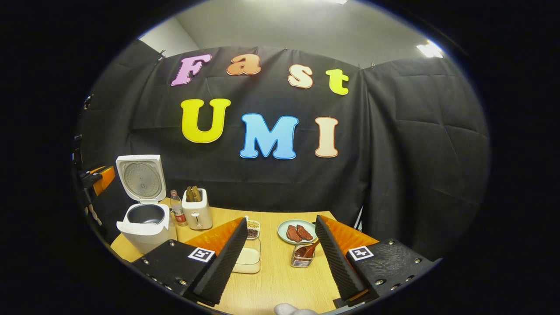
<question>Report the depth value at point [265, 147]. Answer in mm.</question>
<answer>831 millimeters from the camera.</answer>
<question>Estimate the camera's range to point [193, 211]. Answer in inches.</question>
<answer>Roughly 18.5 inches from the viewpoint.</answer>
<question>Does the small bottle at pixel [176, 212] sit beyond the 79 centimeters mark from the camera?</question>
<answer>no</answer>
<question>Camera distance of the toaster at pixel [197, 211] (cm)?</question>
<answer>Its depth is about 47.9 centimeters.</answer>
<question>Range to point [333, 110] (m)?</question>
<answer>0.884 meters.</answer>
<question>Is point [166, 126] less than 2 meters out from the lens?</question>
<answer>yes</answer>
